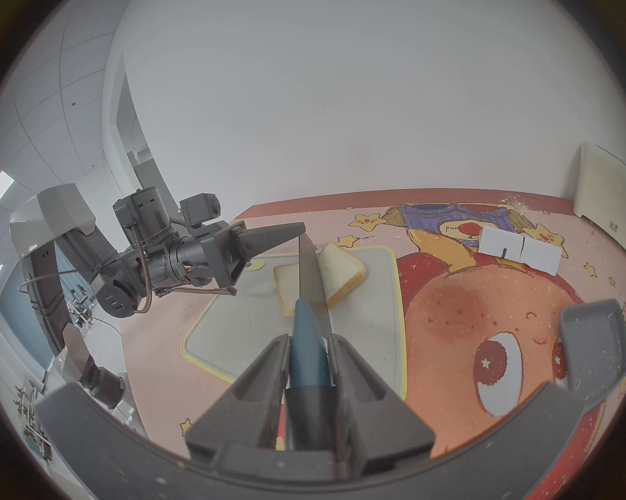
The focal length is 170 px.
<question>camera to the spot at pixel (254, 236) distance pls
[1] 171 mm
[2] 93 mm</question>
<answer>1</answer>
<question>Distance of the spot at pixel (276, 344) from the lens?
[1] 76 mm
[2] 149 mm</question>
<answer>1</answer>
<question>camera to the spot at pixel (384, 136) longer than camera to the slice @ (340, 272)?
[1] No
[2] Yes</question>
<answer>2</answer>
<question>Is the spot at pixel (247, 240) nearer to the camera than the spot at pixel (354, 127), or the other way round?
[1] the spot at pixel (247, 240)
[2] the spot at pixel (354, 127)</question>
<answer>1</answer>
<question>What distance is the spot at pixel (423, 166) from the camera at?
[1] 671 mm
[2] 318 mm</question>
<answer>2</answer>
